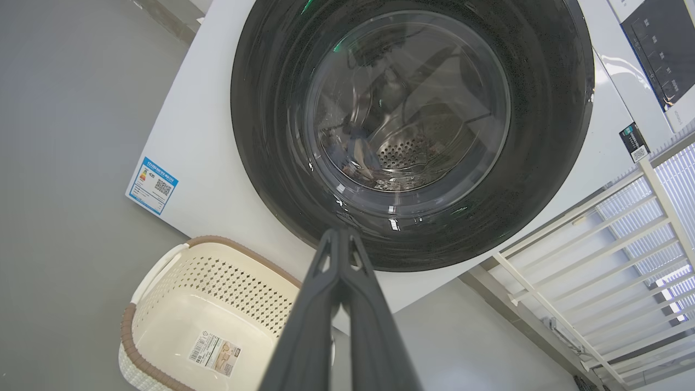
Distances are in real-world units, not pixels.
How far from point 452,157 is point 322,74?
22.7 cm

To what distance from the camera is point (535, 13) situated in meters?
0.266

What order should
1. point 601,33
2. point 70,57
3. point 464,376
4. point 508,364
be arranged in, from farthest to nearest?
1. point 508,364
2. point 464,376
3. point 70,57
4. point 601,33

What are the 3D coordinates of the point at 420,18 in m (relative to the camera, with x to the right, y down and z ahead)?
(0.089, -0.214, 0.314)

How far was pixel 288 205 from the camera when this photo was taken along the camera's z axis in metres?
0.409

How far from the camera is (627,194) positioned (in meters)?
0.972

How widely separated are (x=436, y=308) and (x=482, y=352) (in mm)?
277

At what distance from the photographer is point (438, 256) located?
1.430 feet

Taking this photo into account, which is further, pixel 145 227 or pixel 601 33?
pixel 145 227

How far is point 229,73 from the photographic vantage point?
350 millimetres

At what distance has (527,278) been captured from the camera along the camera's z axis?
1.209m

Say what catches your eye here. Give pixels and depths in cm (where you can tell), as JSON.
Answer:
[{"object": "control panel", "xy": [663, 52]}, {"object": "white railing", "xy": [599, 255], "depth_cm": 108.3}]

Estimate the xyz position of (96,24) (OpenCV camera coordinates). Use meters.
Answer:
(-0.699, -0.477, 0.689)

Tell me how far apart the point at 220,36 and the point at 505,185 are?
0.434 meters

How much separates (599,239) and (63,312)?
5.230 ft

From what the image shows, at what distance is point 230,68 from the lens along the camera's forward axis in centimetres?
34.6

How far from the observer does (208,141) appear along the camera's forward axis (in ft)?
1.333

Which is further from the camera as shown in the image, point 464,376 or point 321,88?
point 464,376
